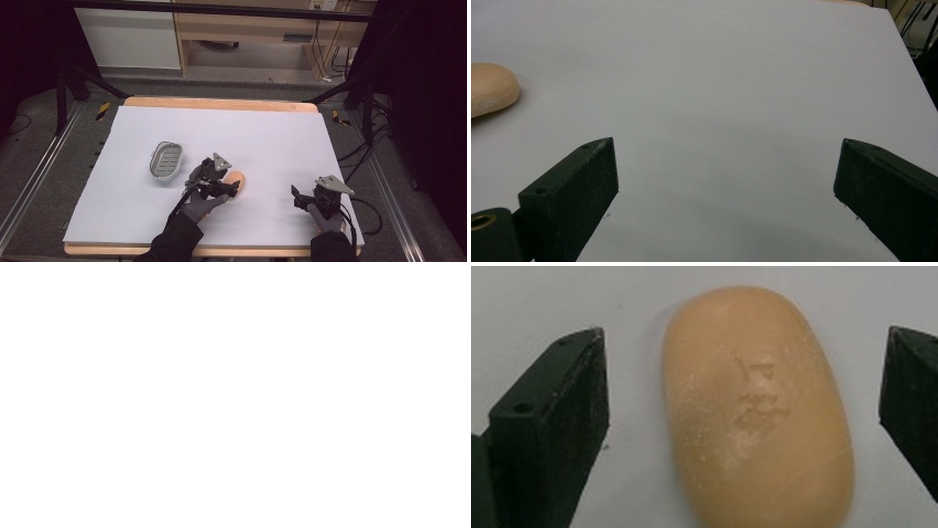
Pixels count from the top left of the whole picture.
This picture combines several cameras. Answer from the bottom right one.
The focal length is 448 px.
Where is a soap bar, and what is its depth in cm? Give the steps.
Pixel: (760, 434)
Edge pixels: (671, 434), (841, 406)
Span in the image = √((841 - 671)² + (434 - 406)²) = 172 px
Real span ≈ 5.6 cm
Distance = focal length × real span / span in the image = 448 × 5.6 / 172 = 14.6 cm
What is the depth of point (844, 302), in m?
0.19
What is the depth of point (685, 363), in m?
0.15
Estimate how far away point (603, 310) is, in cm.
18.5
